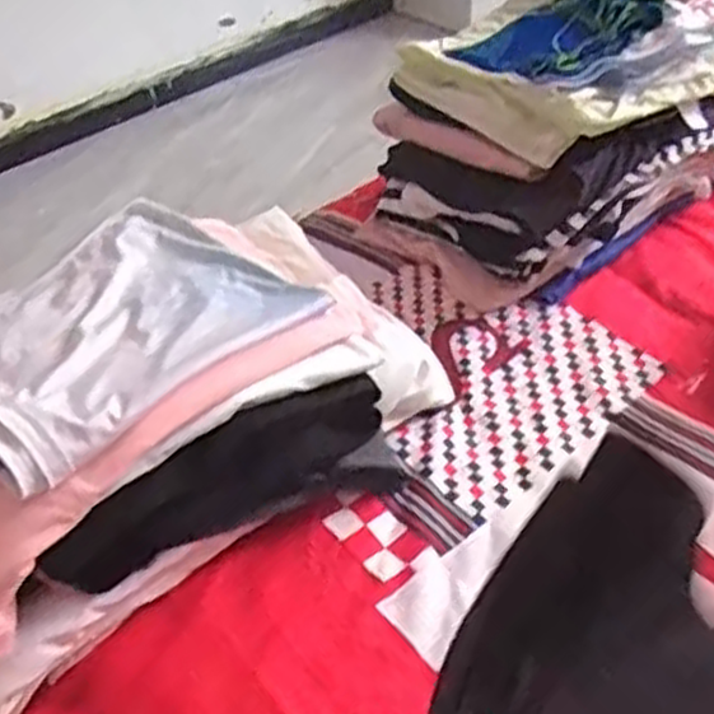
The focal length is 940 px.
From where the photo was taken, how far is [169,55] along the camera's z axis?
2.596 m

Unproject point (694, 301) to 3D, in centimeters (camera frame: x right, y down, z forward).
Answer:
(35.3, -5.9, 99.2)

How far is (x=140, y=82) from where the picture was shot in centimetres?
257.0

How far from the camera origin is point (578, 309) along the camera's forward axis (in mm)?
998

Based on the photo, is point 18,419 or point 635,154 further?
point 635,154

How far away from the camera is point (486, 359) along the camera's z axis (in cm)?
95.1

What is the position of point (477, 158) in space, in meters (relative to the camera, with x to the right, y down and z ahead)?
(0.132, -0.216, 1.022)

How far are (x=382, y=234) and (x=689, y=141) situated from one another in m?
0.361

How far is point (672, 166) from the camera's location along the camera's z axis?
3.477 feet

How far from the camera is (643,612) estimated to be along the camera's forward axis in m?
0.569

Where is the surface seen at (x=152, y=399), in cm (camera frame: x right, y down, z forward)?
(-14.6, 3.0, 67.0)

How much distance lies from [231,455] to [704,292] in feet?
1.843

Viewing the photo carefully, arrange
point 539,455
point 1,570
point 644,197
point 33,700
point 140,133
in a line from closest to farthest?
point 1,570
point 33,700
point 539,455
point 644,197
point 140,133

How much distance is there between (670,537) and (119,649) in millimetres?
409

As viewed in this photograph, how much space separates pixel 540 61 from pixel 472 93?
0.255 ft

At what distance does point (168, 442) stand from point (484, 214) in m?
0.471

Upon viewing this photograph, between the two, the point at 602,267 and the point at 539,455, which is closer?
the point at 539,455

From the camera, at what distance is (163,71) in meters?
2.618

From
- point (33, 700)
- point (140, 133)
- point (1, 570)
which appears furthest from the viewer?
point (140, 133)

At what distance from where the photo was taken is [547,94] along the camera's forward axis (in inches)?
37.03

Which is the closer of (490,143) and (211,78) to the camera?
(490,143)

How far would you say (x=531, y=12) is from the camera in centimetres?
110.7

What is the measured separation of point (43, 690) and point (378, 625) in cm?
25.0
